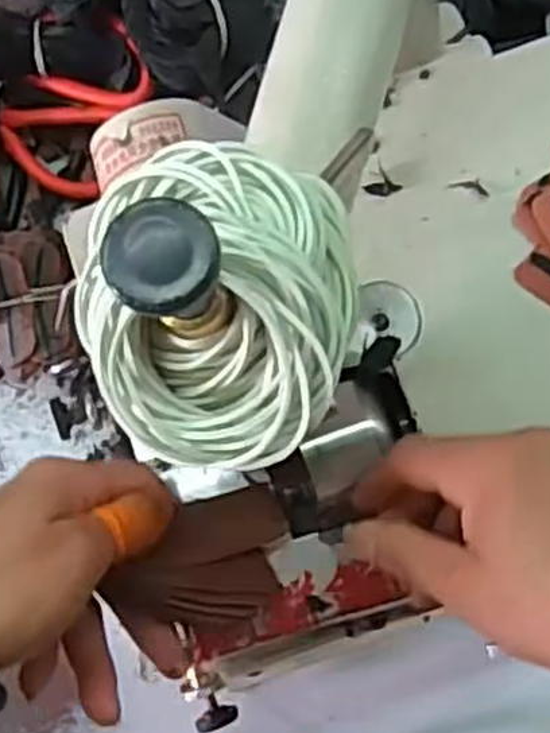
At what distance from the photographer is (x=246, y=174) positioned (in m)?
0.23

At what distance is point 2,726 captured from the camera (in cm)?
53.9

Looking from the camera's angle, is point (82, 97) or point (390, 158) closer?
point (390, 158)

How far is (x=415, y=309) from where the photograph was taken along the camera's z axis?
0.41 metres

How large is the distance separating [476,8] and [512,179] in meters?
0.16

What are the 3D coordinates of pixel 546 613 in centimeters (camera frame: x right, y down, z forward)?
(8.7, 7.9, 29.2)

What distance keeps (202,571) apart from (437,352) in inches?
5.36

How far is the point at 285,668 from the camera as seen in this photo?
520 mm

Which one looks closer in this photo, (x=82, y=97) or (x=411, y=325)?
(x=411, y=325)

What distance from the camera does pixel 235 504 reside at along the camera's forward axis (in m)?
0.38

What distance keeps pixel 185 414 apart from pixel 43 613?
0.12 meters

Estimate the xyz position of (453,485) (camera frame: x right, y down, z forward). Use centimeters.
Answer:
(6.2, 4.2, 32.1)

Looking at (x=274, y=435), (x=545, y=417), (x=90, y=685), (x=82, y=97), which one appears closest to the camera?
(x=274, y=435)

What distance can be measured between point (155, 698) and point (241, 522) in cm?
19.5

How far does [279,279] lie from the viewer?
0.672ft

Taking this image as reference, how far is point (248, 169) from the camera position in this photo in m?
0.23

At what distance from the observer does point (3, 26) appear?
0.53m

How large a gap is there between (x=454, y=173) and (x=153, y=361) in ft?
0.77

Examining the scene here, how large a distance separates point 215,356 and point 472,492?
0.14 meters

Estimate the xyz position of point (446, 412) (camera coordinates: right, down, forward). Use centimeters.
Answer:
(7.4, 2.0, 39.7)

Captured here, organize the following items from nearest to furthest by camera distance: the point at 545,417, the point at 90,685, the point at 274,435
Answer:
1. the point at 274,435
2. the point at 90,685
3. the point at 545,417

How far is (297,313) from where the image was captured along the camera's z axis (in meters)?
0.21
